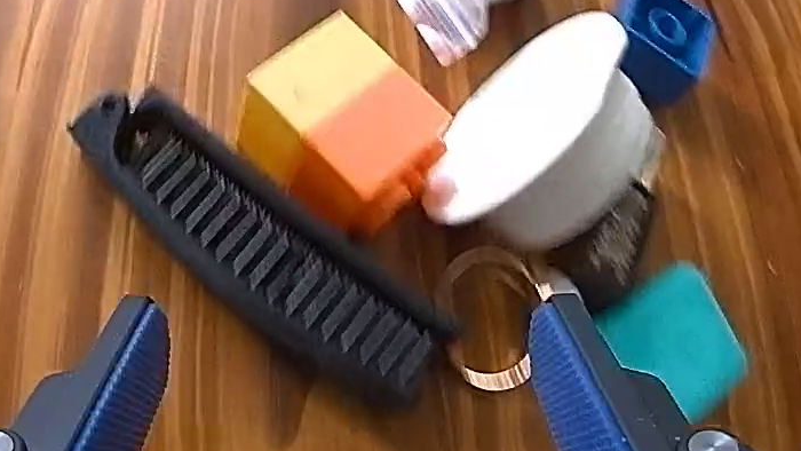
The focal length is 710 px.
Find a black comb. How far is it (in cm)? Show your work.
Pixel: (258, 238)
Opposite edges: (82, 112), (423, 380)
Span in pixels = sqrt((423 - 82)^2 + (380 - 112)^2) = 434 px
Actual span ≈ 10.1 cm
Distance = focal length * actual span / span in pixels = 710 * 10.1 / 434 = 16.5 cm
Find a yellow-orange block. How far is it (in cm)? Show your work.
Pixel: (342, 128)
Opposite edges: (266, 60), (415, 199)
Span in pixels = sqrt((415 - 266)^2 + (199 - 60)^2) = 204 px
Actual span ≈ 4.6 cm
Distance = focal length * actual span / span in pixels = 710 * 4.6 / 204 = 16.0 cm
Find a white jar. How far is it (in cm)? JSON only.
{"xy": [545, 141], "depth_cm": 14.4}
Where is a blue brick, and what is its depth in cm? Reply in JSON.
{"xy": [665, 36], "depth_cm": 21.9}
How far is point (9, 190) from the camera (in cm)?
16.4
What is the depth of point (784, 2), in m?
0.277
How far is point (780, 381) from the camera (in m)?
0.186
